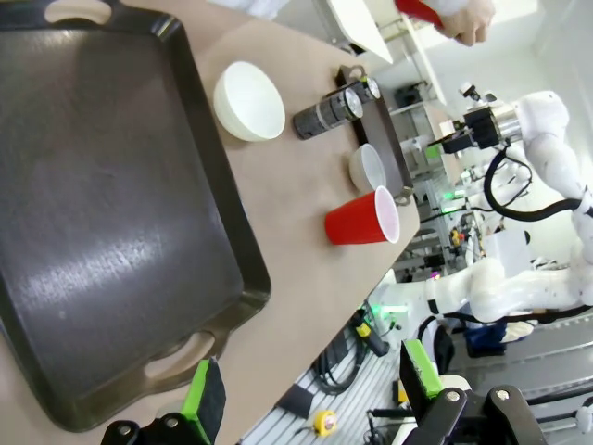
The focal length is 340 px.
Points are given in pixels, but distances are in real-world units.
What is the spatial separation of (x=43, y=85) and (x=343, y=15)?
110.9 cm

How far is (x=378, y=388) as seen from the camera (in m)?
0.924

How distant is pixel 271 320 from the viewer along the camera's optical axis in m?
0.421

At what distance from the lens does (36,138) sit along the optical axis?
0.219 metres

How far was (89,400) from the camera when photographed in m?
0.211

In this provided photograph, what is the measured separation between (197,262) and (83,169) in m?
0.153

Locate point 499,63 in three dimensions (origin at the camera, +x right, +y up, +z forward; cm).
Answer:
(269.0, 216.8, 349.6)

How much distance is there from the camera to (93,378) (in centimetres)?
22.2

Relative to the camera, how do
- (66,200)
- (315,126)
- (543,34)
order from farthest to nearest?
1. (543,34)
2. (315,126)
3. (66,200)

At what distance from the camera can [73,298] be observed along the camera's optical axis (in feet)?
0.746

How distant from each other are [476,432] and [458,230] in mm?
2670

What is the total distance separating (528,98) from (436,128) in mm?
1859

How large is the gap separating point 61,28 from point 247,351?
16.48 inches

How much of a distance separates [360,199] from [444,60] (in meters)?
4.079

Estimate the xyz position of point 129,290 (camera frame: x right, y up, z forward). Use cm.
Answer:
(-15.0, -5.7, 27.3)

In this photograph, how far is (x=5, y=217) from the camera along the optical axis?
0.189 meters

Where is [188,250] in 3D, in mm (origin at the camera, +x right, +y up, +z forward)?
(-112, -24, 338)

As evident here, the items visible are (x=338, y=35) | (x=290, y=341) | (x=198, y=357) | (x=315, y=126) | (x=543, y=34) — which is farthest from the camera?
(x=543, y=34)

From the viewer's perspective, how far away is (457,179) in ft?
8.163

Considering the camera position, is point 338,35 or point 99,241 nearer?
point 99,241

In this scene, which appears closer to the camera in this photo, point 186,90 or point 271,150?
point 186,90

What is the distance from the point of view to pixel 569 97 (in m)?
2.962

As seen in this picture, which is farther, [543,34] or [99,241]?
[543,34]
